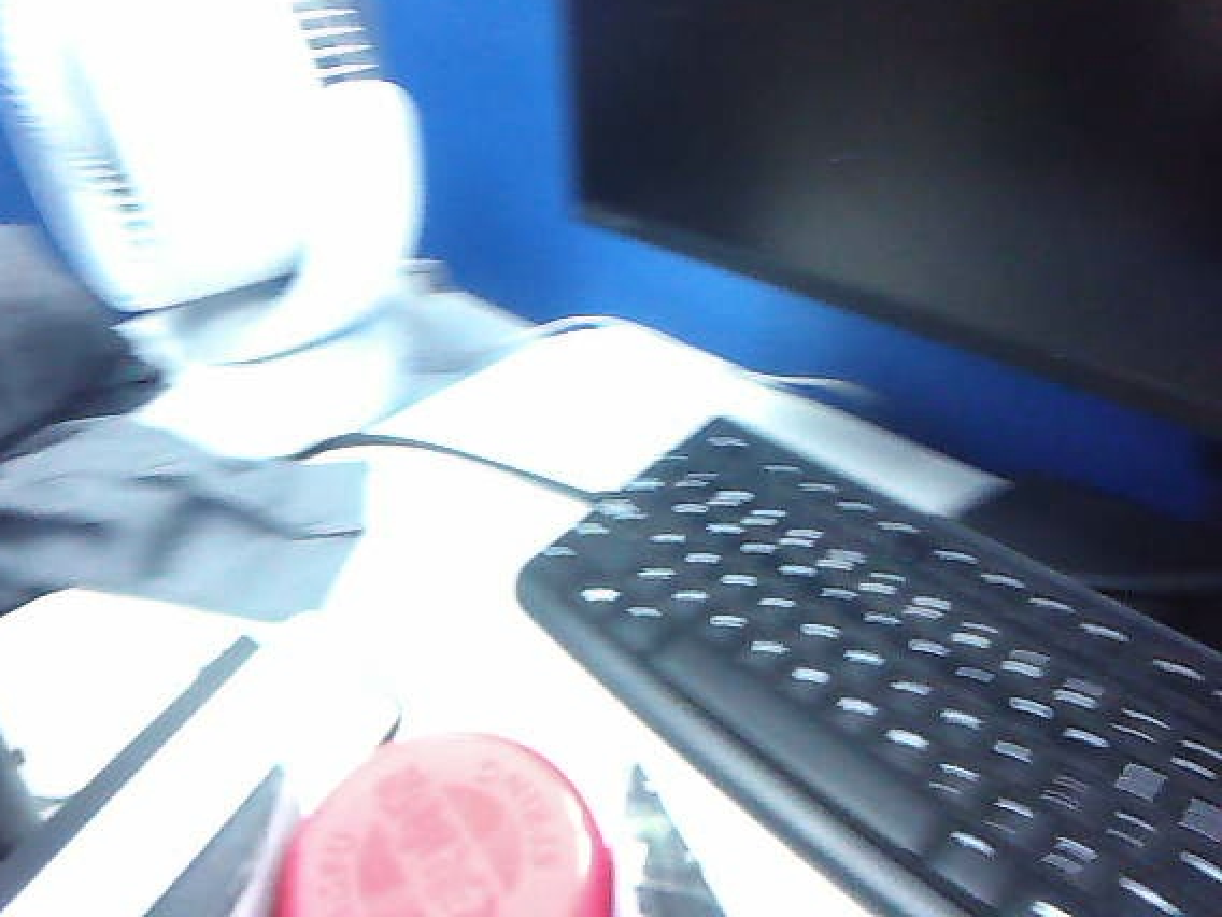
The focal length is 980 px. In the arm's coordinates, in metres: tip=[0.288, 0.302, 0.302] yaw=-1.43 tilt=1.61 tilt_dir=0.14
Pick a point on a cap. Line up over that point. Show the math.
Cap: pixel (442, 819)
Where the gripper would land: (454, 777)
Offset right in the image ≈ 0.001 m
Offset up in the image ≈ -0.008 m
Image right, in the arm's axes = (cos(yaw), sin(yaw)) = (cos(-1.43), sin(-1.43)) = (0.140, -0.990)
Image up, in the arm's axes = (-sin(yaw), cos(yaw)) = (0.990, 0.140)
Move = offset right × image right + offset up × image up = 0.001 × (0.140, -0.990) + (-0.008) × (0.990, 0.140) = (-0.008, -0.002) m
Goal = tip + move = (0.288, 0.302) + (-0.008, -0.002) = (0.280, 0.300) m
Length of the move = √((-0.008)² + (-0.002)²) = 0.008 m
Lined up before the move (within 0.02 m)? 0.008 < 0.02, so yes
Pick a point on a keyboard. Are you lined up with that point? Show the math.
Keyboard: pixel (921, 659)
Where the gripper would land: (454, 777)
Offset right in the image ≈ 0.135 m
Offset up in the image ≈ 0.205 m
Image right, in the arm's axes = (cos(yaw), sin(yaw)) = (cos(-1.43), sin(-1.43)) = (0.140, -0.990)
Image up, in the arm's axes = (-sin(yaw), cos(yaw)) = (0.990, 0.140)
Move = offset right × image right + offset up × image up = 0.135 × (0.140, -0.990) + 0.205 × (0.990, 0.140) = (0.222, -0.105) m
Goal = tip + move = (0.288, 0.302) + (0.222, -0.105) = (0.510, 0.197) m
Length of the move = √(0.222² + (-0.105)²) = 0.246 m
Lined up (within 0.02 m)? 0.246 ≥ 0.02, so no
